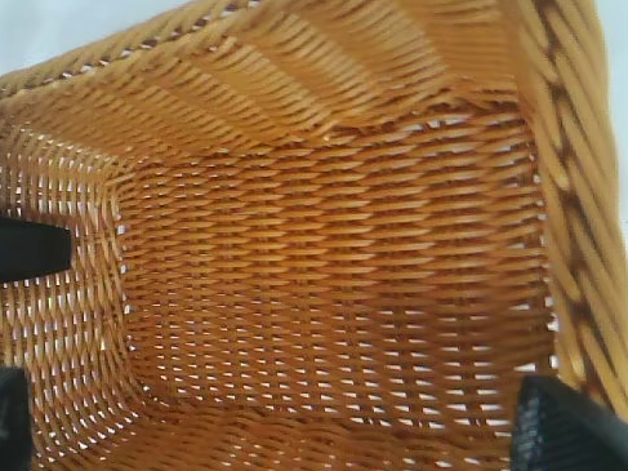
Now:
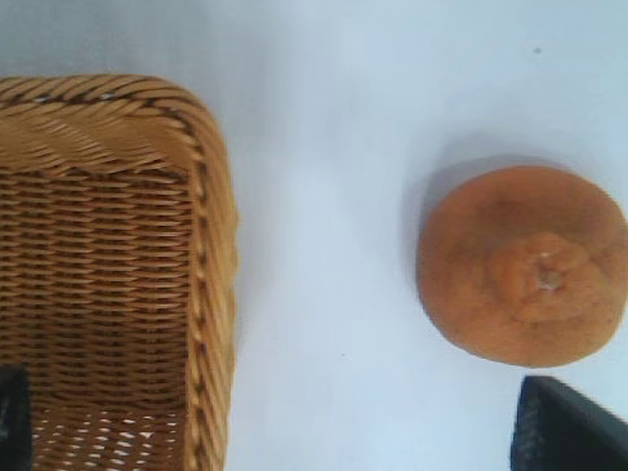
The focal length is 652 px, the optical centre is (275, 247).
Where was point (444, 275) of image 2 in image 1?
out of view
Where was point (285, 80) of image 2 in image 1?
out of view
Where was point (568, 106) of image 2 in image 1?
out of view
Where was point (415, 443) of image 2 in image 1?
out of view
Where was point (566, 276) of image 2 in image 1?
out of view
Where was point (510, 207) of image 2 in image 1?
out of view
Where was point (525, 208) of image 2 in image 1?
out of view
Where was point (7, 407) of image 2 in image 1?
on the gripper
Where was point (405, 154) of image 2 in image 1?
out of view
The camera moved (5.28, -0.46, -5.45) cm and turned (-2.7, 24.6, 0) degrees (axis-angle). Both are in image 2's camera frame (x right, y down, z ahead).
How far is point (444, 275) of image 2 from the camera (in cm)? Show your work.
In image 1: out of view, so can't triangulate
Depth by eye ≈ 26.4 cm
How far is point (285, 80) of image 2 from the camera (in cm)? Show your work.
In image 1: out of view, so can't triangulate
Depth by eye ≈ 30.5 cm
